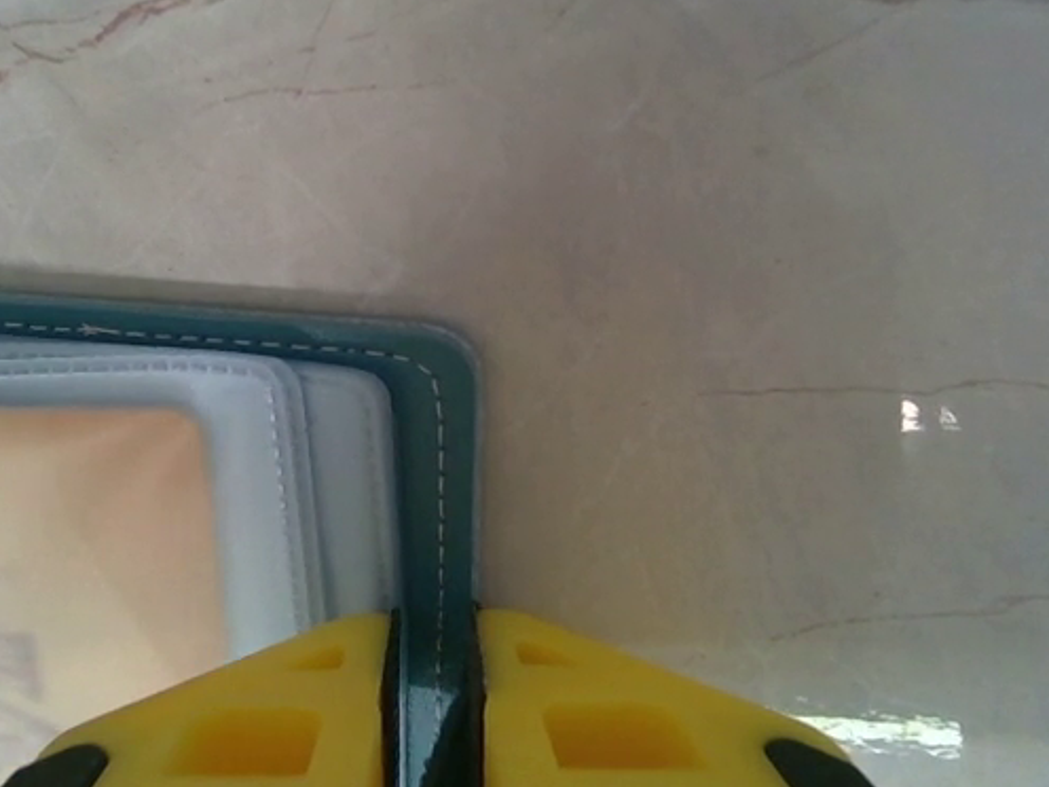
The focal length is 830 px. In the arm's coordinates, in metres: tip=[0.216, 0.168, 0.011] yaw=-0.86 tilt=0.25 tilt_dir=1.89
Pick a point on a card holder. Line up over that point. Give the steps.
Card holder: pixel (430, 445)
Spot straight below the gripper: (435, 639)
Offset right in the picture ≈ 0.000 m
Offset up in the picture ≈ 0.025 m
Picture right, in the arm's axes = (cos(yaw), sin(yaw)) = (cos(-0.86), sin(-0.86)) = (0.652, -0.758)
Picture up, in the arm's axes = (-sin(yaw), cos(yaw)) = (0.758, 0.652)
Move = offset right * picture right + offset up * picture up = 0.000 * (0.652, -0.758) + 0.025 * (0.758, 0.652) = (0.019, 0.016) m
New position = tip + move = (0.216, 0.168) + (0.019, 0.016) = (0.235, 0.184) m
Distance to move = sqrt(0.019^2 + 0.016^2) = 0.025 m
Lined up before the move (within 0.02 m)? 0.025 >= 0.02, so no
